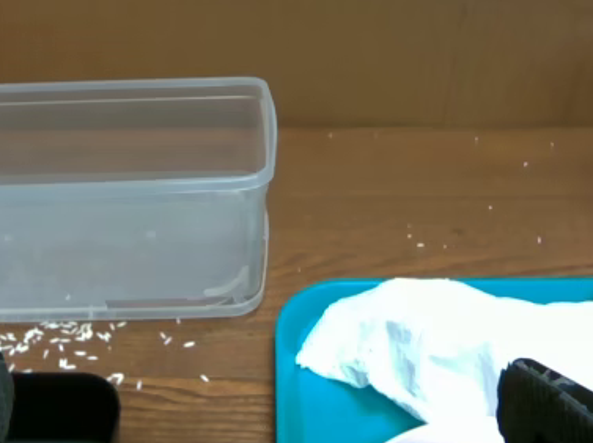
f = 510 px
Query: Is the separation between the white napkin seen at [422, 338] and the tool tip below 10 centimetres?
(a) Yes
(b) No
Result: b
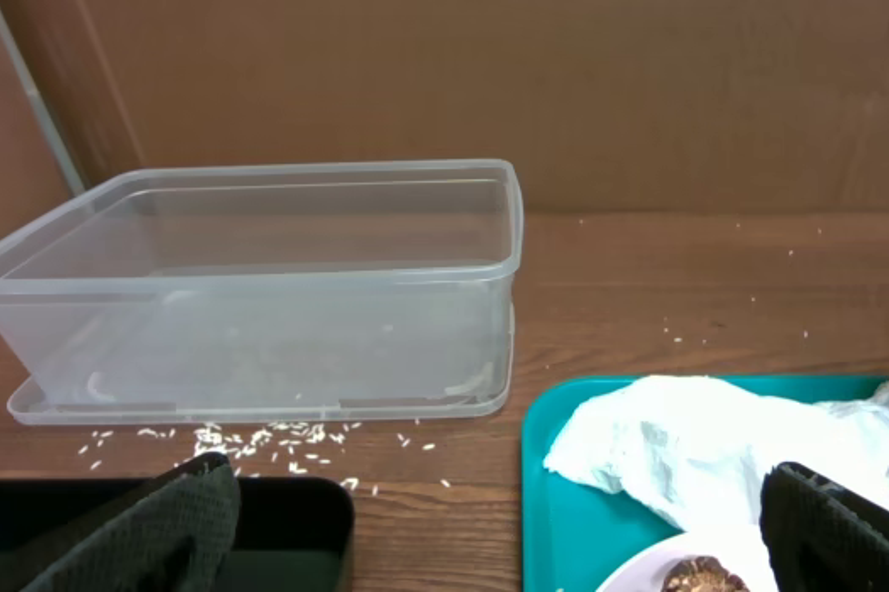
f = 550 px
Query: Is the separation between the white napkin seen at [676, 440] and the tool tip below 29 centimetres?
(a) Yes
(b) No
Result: a
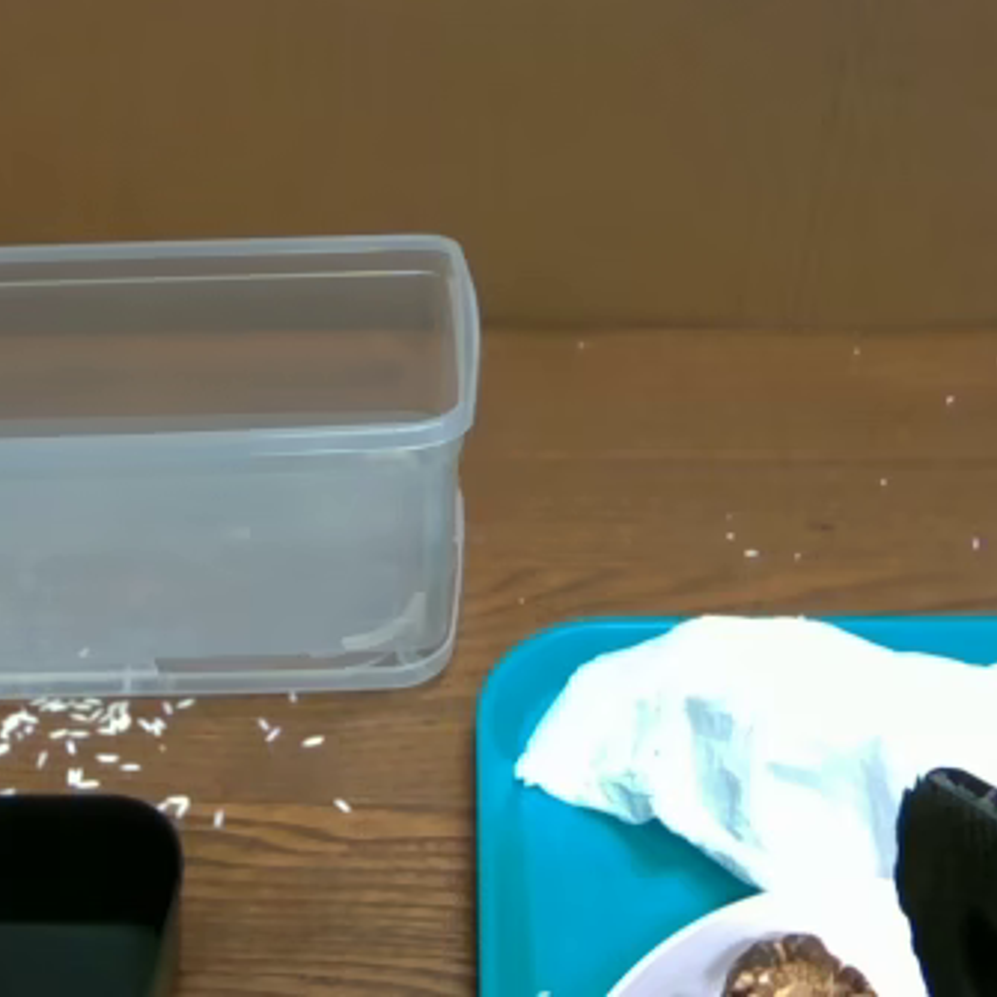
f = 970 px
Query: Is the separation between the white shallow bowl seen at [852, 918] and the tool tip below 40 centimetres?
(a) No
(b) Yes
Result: b
